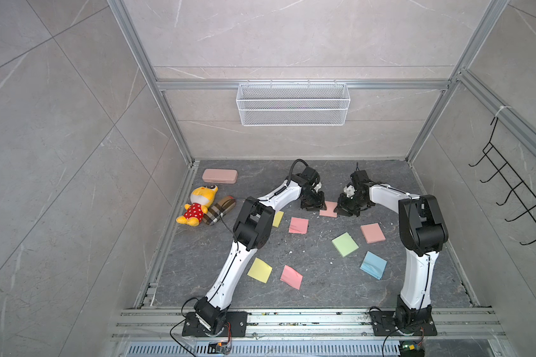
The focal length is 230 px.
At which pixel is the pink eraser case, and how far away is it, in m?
(228, 176), 1.126 m
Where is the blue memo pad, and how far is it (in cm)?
(375, 266), 86.7 cm
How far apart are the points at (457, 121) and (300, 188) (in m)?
0.72
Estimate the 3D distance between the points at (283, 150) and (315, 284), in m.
0.67
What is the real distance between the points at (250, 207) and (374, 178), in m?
0.75
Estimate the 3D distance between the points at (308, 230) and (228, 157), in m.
0.61
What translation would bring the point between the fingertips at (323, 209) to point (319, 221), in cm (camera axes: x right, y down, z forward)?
-2.2, 5.0, -1.9
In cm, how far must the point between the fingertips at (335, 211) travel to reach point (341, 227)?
7.8
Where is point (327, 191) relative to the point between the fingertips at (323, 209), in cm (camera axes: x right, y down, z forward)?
2.7, -7.3, 7.2
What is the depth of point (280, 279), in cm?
82.1
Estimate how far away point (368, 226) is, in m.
0.97
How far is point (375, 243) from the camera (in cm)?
93.9
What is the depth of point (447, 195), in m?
1.01
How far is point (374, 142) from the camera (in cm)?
118.8
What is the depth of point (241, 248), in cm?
64.9
